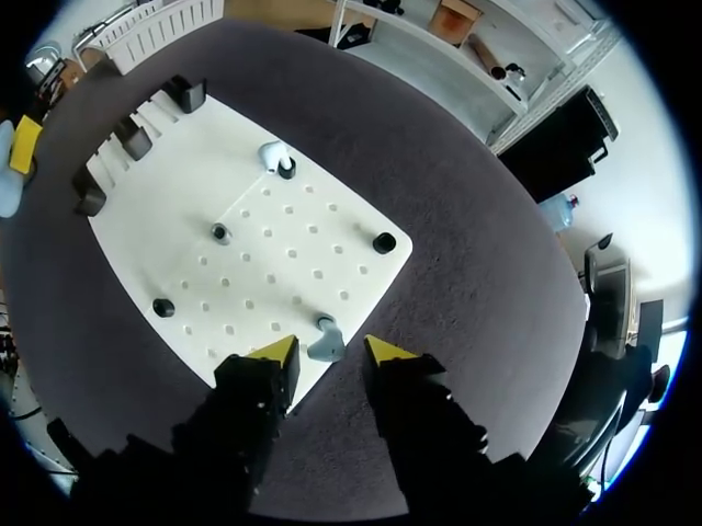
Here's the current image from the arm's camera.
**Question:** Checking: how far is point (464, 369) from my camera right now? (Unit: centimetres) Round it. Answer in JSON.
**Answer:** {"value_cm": 15}

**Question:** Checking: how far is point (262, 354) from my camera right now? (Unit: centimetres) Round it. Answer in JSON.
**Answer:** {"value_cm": 8}

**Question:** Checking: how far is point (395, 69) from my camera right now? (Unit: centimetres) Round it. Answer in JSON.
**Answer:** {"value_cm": 109}

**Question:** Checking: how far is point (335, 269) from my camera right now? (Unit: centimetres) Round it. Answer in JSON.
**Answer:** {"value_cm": 14}

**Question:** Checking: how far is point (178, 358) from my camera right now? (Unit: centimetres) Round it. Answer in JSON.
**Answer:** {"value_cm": 12}

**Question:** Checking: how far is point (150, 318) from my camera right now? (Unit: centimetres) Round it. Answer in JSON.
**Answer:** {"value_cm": 11}

